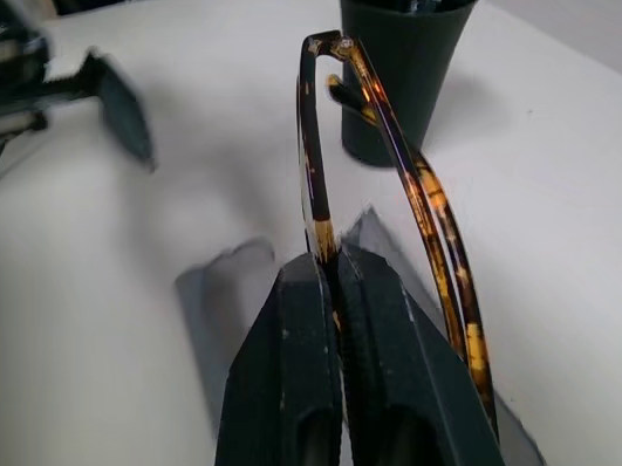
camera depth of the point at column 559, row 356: 0.231 m.
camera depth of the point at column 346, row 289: 0.079 m.
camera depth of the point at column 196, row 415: 0.211 m.
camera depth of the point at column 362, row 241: 0.267 m.
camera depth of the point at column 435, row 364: 0.065 m.
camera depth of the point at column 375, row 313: 0.070 m.
